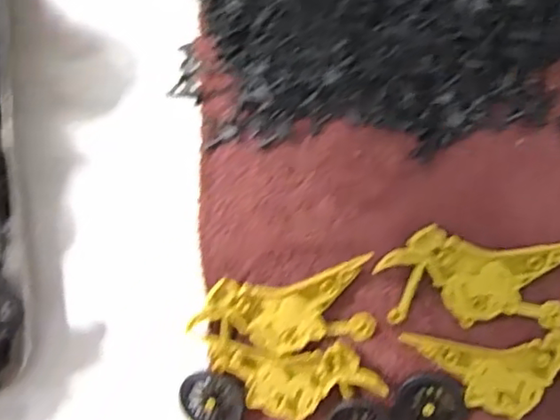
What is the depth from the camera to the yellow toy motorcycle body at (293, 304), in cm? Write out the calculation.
Opposite edges: (190, 324), (370, 254)
True span parallel to the image plane ≈ 10.6 cm
Span in the image = √((370 - 190)² + (324 - 254)²) = 193 px
Focal length ≈ 610 px
Distance from the camera = focal length × true span / span in the image = 610 × 10.6 / 193 = 33.5 cm
